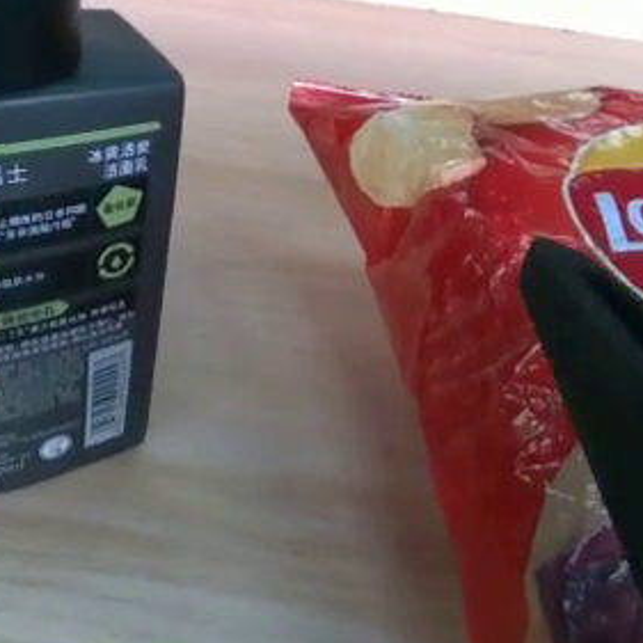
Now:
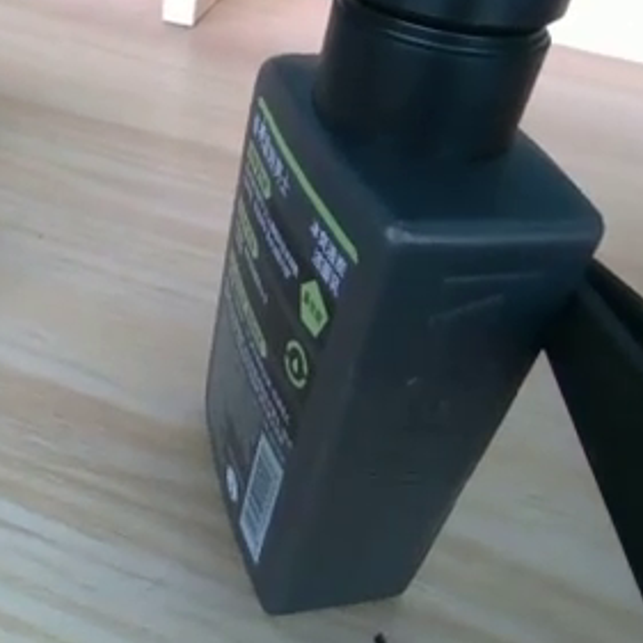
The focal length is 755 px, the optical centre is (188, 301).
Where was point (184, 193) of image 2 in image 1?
out of view
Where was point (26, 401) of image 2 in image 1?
out of view
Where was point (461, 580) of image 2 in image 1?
[63, 484]
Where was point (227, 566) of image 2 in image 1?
out of view
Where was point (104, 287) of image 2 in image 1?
out of view
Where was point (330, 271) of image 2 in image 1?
moved
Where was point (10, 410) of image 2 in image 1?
out of view
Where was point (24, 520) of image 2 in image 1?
out of view
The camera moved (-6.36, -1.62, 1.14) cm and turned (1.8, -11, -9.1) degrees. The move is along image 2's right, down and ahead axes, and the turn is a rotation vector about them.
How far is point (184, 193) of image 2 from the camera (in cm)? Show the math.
Same point in image 1: out of view, so can't triangulate
Depth by eye: about 27.5 cm
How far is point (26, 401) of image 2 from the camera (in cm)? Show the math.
Same point in image 1: out of view, so can't triangulate
Depth by eye: about 20.1 cm
